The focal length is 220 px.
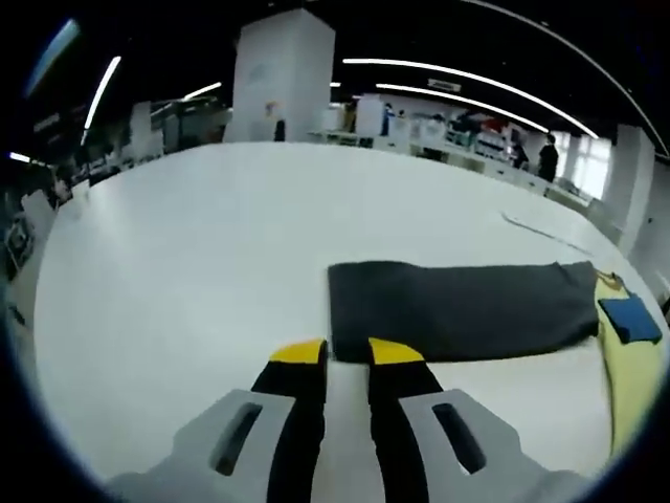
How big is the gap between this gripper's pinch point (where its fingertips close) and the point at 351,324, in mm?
14

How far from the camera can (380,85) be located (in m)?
4.964

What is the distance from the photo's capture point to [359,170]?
0.531 m

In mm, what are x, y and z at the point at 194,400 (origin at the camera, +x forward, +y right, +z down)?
(78, -83, 86)

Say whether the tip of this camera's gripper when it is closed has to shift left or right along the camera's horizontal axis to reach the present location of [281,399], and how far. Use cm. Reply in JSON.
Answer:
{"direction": "left", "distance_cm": 1.8}

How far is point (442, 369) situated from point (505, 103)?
678.8 cm

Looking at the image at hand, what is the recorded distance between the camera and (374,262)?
19.5cm

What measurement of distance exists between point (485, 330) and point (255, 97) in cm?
297.8

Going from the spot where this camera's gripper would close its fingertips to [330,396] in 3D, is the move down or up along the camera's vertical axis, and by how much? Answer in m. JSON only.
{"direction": "down", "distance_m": 0.029}

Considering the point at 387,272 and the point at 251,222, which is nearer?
the point at 387,272

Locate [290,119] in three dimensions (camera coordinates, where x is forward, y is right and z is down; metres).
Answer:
(2.211, -0.617, -1.437)

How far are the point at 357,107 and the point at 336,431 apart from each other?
245.4 centimetres

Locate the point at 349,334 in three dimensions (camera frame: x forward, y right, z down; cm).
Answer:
(12.9, 0.3, 5.5)

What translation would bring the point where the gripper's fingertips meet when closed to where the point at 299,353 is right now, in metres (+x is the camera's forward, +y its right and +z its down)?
(-0.034, -0.017, -0.002)

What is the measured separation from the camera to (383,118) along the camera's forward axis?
203.2 cm

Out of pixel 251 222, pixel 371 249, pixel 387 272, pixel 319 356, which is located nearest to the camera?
pixel 319 356

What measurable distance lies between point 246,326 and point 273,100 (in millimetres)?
2736

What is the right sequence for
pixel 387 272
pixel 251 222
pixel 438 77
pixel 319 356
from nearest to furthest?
pixel 319 356 → pixel 387 272 → pixel 251 222 → pixel 438 77

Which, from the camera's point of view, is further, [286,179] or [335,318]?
[286,179]

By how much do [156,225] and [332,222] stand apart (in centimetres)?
26.1

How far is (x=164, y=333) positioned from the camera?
11.0cm

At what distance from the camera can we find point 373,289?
166 mm

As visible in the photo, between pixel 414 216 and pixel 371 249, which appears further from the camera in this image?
pixel 414 216

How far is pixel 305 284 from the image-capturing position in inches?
6.80

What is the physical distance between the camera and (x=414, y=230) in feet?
0.879

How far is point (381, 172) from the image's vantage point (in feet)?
1.743

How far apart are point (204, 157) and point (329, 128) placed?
1.800 meters
